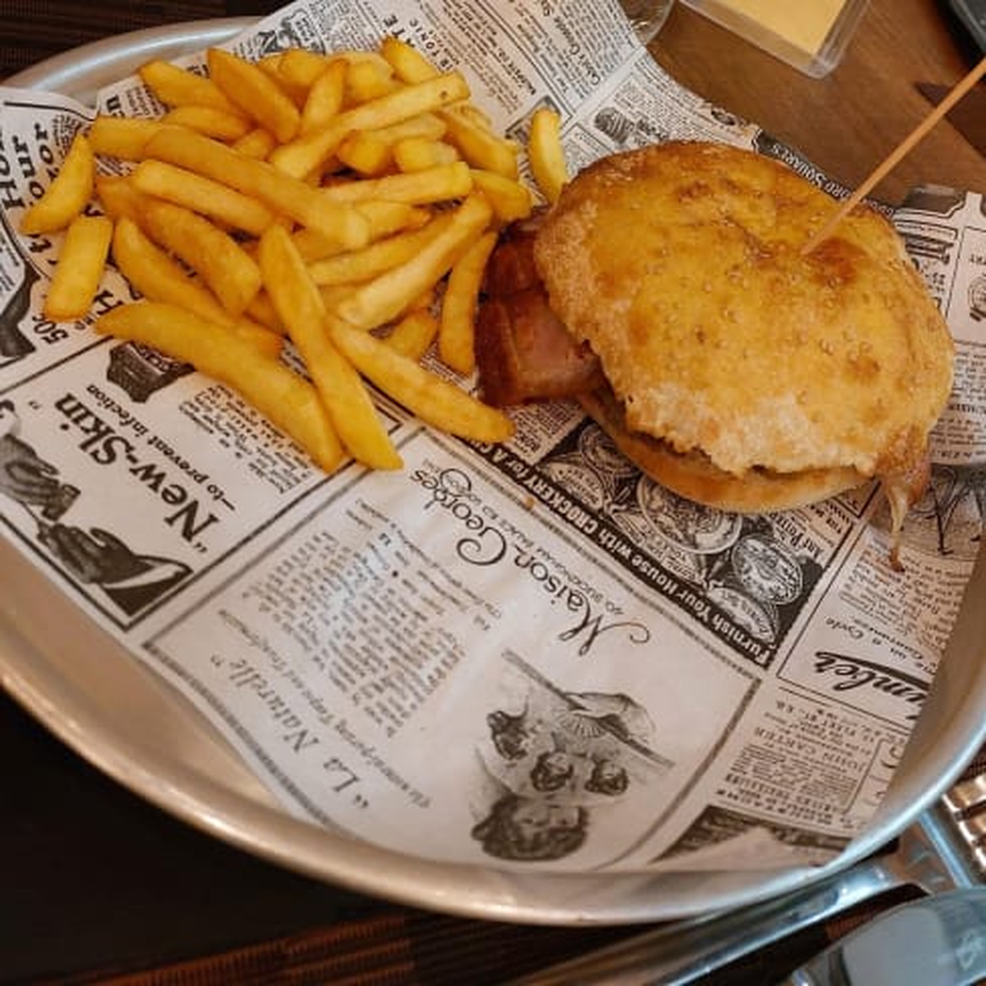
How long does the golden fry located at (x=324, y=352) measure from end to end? 7.0 centimeters
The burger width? 13.1 centimeters
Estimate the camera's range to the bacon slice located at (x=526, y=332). 49.2 centimeters
